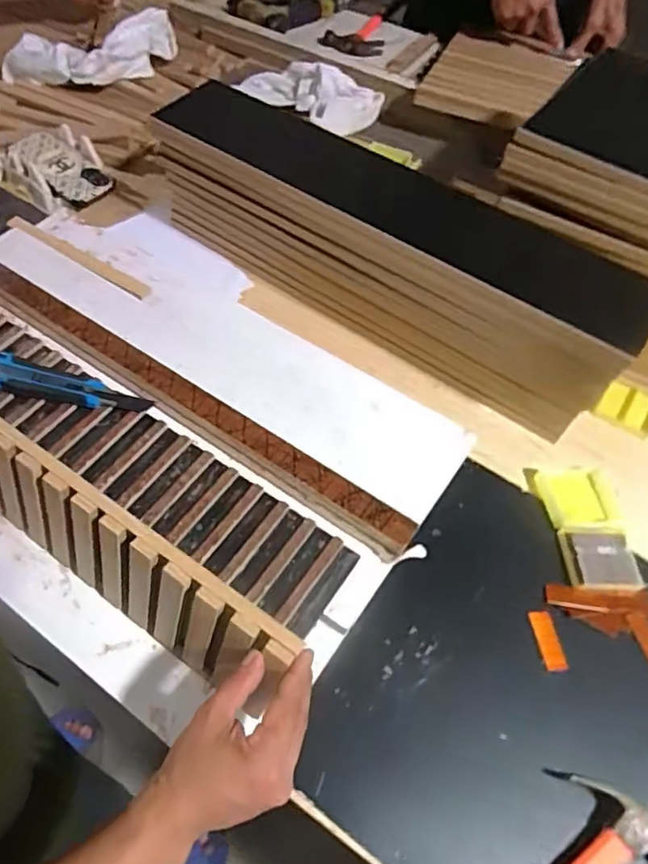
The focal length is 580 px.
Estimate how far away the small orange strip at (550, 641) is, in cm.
53.4
